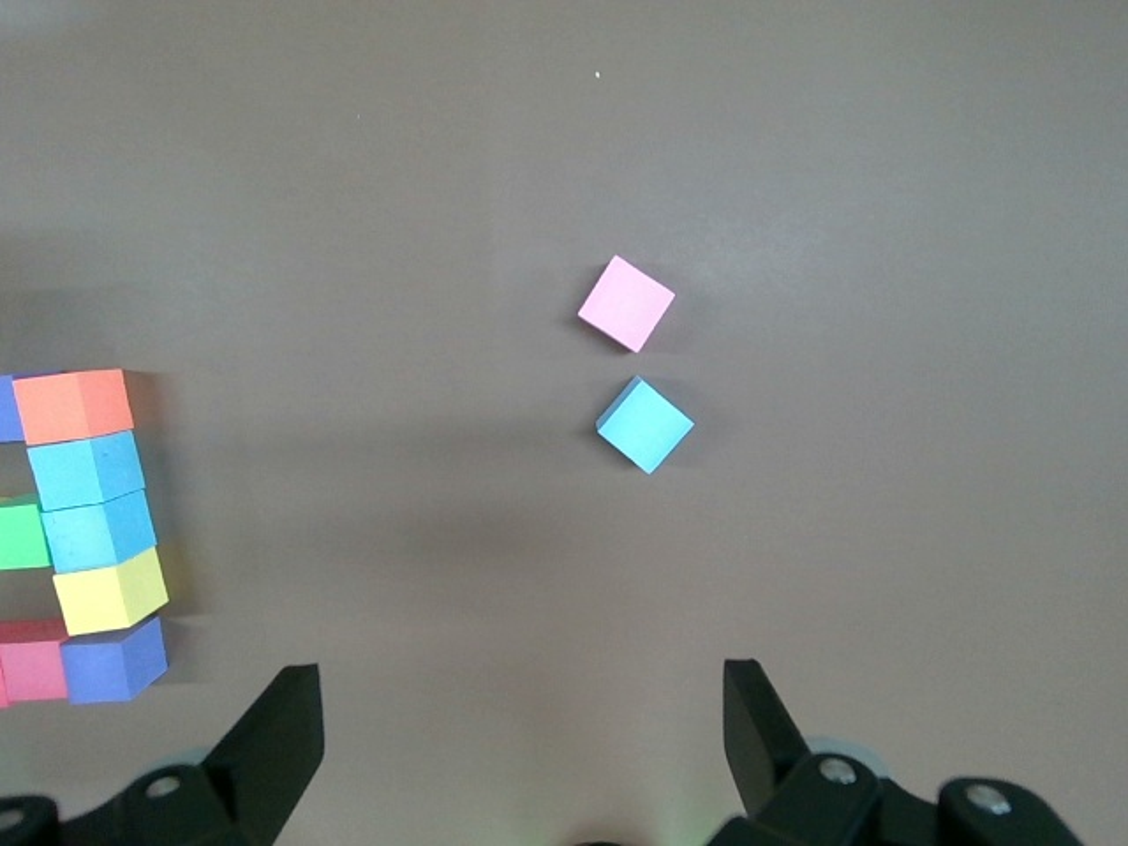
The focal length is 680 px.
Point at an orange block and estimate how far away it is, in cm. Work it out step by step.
Pixel: (64, 406)
Edges: (69, 374), (78, 437)
Apparent span = √((78 − 69)² + (437 − 374)²) = 64 px
Physical span ≈ 5.6 cm
Distance from the camera = focal length × physical span ÷ apparent span = 680 × 5.6 ÷ 64 = 59.5 cm
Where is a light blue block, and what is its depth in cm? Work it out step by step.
Pixel: (108, 533)
Edges: (93, 504), (107, 566)
Apparent span = √((107 − 93)² + (566 − 504)²) = 64 px
Physical span ≈ 5.9 cm
Distance from the camera = focal length × physical span ÷ apparent span = 680 × 5.9 ÷ 64 = 62.7 cm
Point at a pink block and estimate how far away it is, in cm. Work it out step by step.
Pixel: (624, 307)
Edges: (597, 285), (656, 324)
Apparent span = √((656 − 597)² + (324 − 285)²) = 71 px
Physical span ≈ 6.0 cm
Distance from the camera = focal length × physical span ÷ apparent span = 680 × 6.0 ÷ 71 = 57.5 cm
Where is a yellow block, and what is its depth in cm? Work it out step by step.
Pixel: (108, 598)
Edges: (105, 568), (122, 628)
Apparent span = √((122 − 105)² + (628 − 568)²) = 62 px
Physical span ≈ 5.9 cm
Distance from the camera = focal length × physical span ÷ apparent span = 680 × 5.9 ÷ 62 = 64.7 cm
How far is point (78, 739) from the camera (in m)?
0.724
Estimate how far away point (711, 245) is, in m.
0.623
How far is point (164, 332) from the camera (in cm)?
65.4
